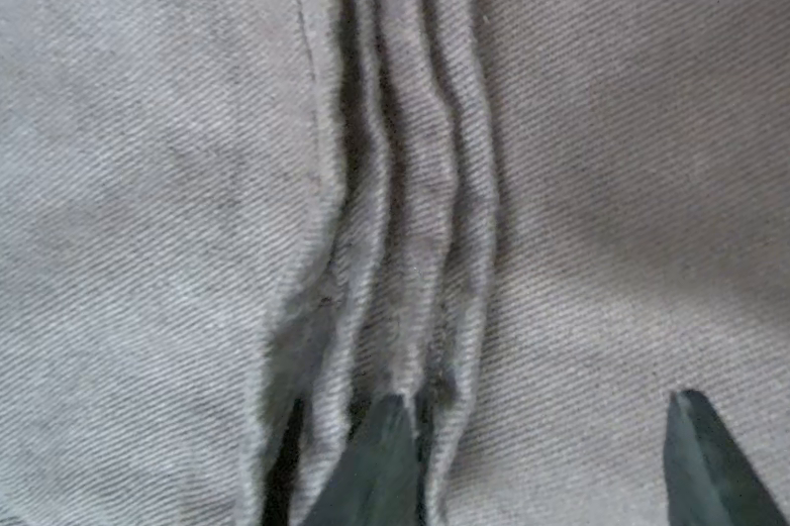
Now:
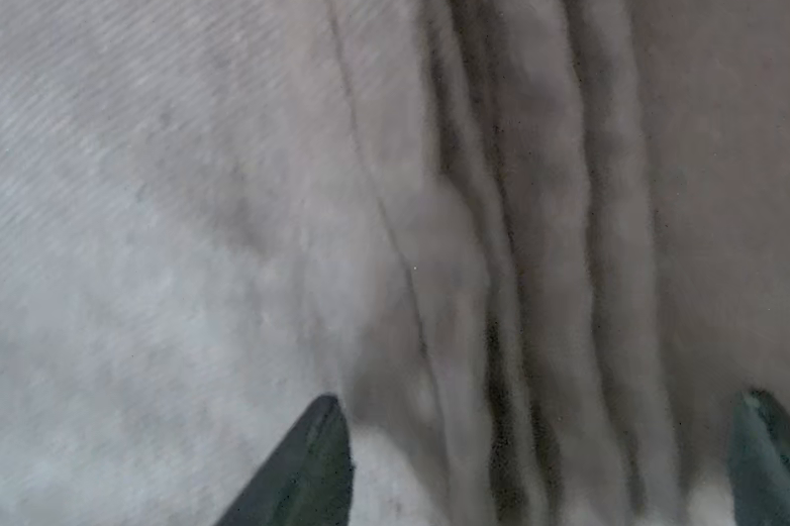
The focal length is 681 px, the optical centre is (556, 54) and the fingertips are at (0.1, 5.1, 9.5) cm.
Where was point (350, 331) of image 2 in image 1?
[252, 30]
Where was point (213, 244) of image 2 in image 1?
out of view
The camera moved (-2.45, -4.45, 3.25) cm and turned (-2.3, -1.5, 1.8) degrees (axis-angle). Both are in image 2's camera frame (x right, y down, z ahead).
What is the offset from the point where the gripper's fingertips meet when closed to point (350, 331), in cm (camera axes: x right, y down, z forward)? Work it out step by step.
Same point in image 1: (252, 30)
Lens distortion: small
With the camera's turn undone = (252, 30) rotated by (2.3, 1.5, -1.8) degrees = (272, 12)
Disparity in y = 12 - 331 = -319 px
Pixels from centre = 12 - 54 = -42 px
Depth = (focal length · move down - pixels from centre · move ahead) / disparity = (681 · (-4.45) - (-42) · 3.25) / (-319) = (-3030.45 - (-136.5)) / (-319) = -2893.95 / (-319) = 9.1 cm
Right of the camera ≈ -2.7 cm
Down from the camera ≈ 3.4 cm
Offset = (right, down, depth) - fingertips = (-2.7, 3.4, 9.1) - (0.1, 5.1, 9.5) = (-2.8, -1.7, -0.4) cm
Between the fingers? maybe
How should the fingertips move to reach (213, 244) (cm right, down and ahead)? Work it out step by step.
Same point in image 1: out of view, so can't triangulate
Estimated depth ≈ 10.0 cm
Right of the camera ≈ -5.0 cm
Down from the camera ≈ 2.6 cm
Offset = (right, down, depth) - fingertips = (-5.0, 2.6, 10.0) - (0.1, 5.1, 9.5) = (-5.1, -2.5, 0.5) cm
Between the fingers? no
